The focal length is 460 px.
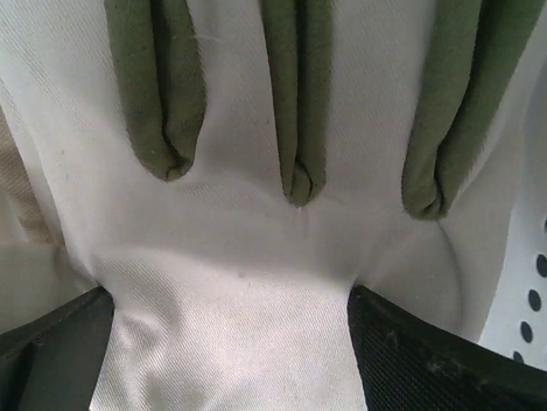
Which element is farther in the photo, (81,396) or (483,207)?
(483,207)

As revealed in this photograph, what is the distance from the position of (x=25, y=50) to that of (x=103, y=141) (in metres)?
0.027

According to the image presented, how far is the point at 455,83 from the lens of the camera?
111 millimetres

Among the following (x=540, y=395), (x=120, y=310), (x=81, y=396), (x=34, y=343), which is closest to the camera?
(x=540, y=395)

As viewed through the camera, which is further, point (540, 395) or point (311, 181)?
point (311, 181)

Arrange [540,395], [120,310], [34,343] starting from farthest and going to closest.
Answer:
[120,310]
[34,343]
[540,395]

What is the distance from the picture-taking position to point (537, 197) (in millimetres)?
163

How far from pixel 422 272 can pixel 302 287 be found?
0.034m

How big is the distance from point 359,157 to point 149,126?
5.2 centimetres

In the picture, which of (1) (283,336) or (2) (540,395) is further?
(1) (283,336)

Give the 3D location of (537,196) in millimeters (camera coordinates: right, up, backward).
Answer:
(90, 3, -162)

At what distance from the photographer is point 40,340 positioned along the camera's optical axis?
0.293 feet

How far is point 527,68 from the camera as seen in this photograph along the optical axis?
0.385 feet

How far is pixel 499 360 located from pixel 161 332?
8.9cm

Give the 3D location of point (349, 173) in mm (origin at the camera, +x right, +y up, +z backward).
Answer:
(19, 8, -120)

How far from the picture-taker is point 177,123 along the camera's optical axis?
0.360ft

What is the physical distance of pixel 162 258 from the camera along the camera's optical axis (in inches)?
4.90

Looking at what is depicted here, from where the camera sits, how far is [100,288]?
0.430 feet

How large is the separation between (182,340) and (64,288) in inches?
1.48

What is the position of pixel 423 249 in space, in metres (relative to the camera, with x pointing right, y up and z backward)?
(0.042, -0.012, -0.131)

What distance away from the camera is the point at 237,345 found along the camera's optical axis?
0.138 metres

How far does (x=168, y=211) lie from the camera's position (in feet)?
0.393

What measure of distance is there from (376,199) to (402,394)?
0.049 m
